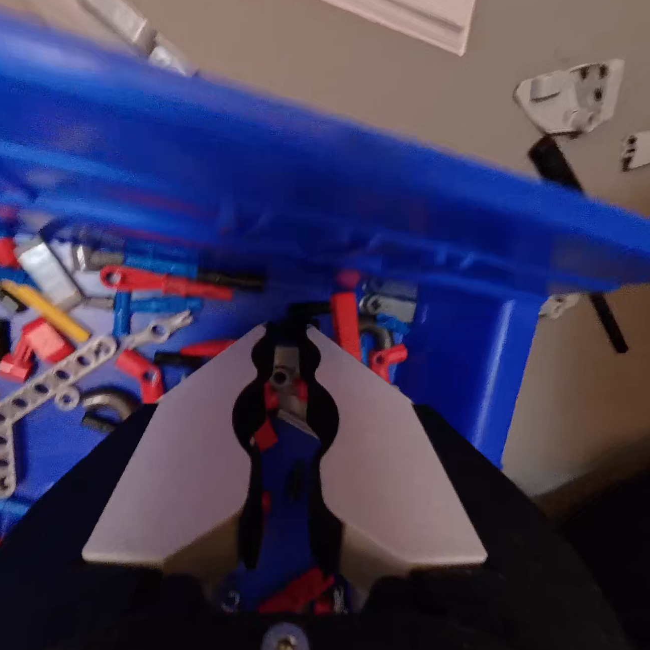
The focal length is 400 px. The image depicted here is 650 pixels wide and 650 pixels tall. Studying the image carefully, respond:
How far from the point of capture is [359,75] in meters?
0.164

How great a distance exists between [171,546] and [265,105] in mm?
64

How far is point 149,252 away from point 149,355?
37 millimetres

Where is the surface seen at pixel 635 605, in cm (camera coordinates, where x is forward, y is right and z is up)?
(17.5, 13.3, -12.2)

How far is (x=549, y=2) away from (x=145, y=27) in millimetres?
161

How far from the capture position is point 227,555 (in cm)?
6.4

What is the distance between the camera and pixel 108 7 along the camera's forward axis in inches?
4.97

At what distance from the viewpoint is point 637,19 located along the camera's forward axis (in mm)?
207

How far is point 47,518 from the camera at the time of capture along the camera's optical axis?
2.43 inches

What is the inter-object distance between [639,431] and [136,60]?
11.49 inches

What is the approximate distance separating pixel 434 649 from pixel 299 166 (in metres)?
0.066

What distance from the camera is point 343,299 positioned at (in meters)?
0.157

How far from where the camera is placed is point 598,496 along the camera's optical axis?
23.8cm

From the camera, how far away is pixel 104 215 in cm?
9.0

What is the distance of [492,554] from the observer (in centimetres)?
6.4

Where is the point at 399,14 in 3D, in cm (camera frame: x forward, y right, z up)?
(16.6, 2.5, 11.1)

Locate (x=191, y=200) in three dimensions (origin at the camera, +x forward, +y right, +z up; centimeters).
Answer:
(7.9, -2.6, 2.3)

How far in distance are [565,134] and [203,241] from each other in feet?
0.580
